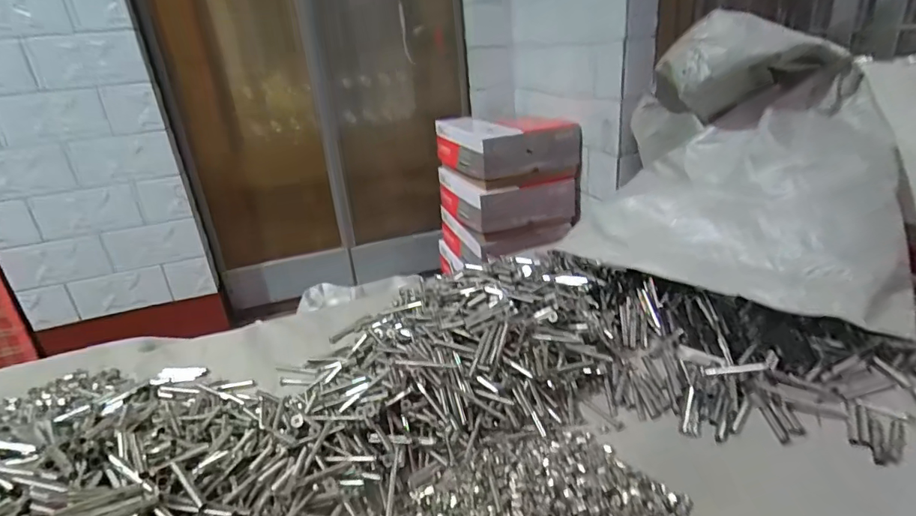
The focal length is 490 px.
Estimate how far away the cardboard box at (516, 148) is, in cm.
149.1
